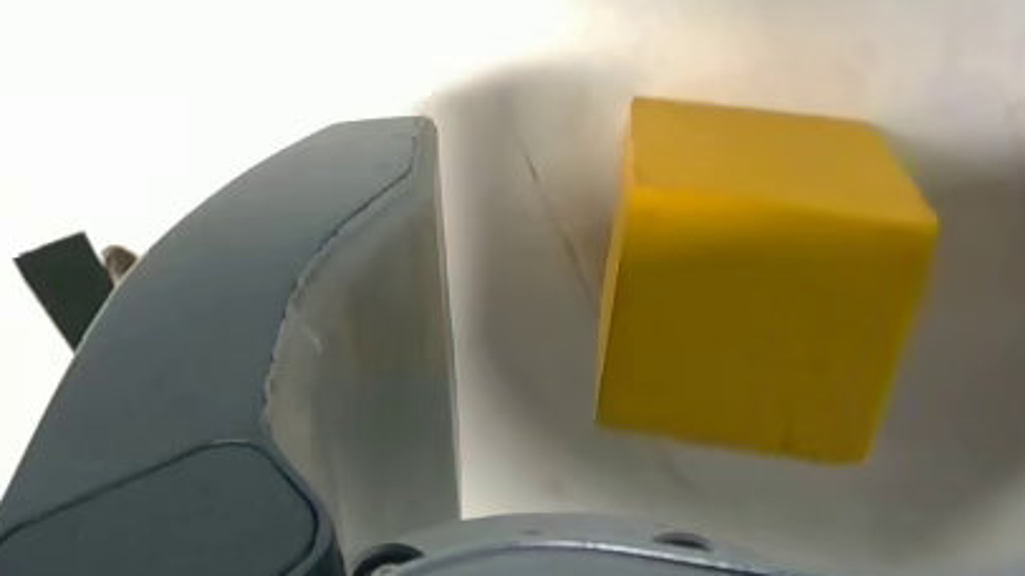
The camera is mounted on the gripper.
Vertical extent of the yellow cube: 4.0cm
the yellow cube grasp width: 4.1cm
